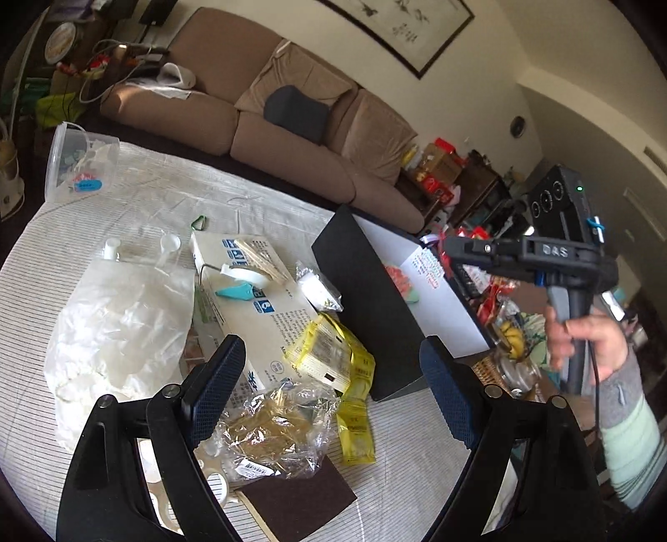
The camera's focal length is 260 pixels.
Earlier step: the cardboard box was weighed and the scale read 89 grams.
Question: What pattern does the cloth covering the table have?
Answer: It is a pale cloth with thin dark lines or stripes.

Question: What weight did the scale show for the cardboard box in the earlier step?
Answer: The scale showed 89 grams.

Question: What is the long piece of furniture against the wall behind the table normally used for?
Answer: It is normally used for sitting or lounging on.

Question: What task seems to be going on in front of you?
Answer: Sorting or tidying a cluttered table

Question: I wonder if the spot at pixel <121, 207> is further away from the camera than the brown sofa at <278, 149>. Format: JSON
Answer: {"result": false}

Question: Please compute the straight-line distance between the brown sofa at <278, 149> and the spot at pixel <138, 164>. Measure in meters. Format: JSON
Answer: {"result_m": 0.718}

